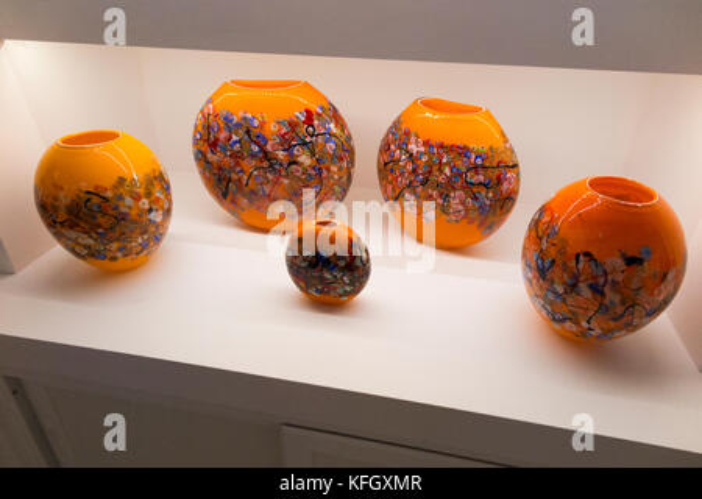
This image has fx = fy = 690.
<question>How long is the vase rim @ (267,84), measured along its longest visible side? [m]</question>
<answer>Approximately 0.135m.</answer>
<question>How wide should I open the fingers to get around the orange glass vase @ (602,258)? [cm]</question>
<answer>Approximately 21.7cm.</answer>
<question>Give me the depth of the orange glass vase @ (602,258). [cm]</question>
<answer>Approximately 87.2cm.</answer>
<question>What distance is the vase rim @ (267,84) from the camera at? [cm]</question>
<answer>Approximately 116.8cm.</answer>
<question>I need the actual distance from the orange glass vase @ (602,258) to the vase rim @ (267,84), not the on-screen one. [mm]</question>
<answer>Approximately 620mm.</answer>
